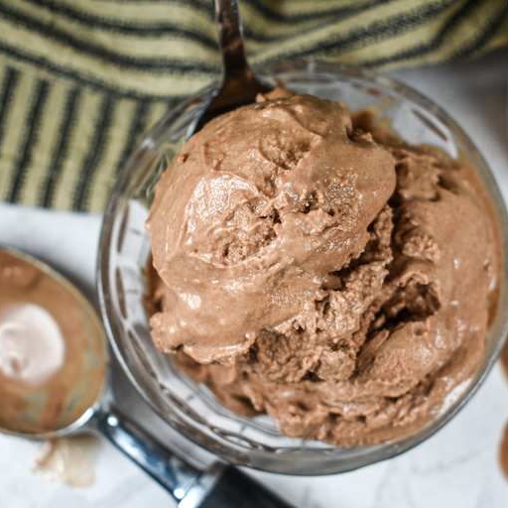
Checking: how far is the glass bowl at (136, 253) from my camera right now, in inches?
9.3
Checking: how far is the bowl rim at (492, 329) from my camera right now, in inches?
8.7
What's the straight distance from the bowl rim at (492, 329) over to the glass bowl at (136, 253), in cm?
10.0
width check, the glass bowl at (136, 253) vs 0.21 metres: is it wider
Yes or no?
No
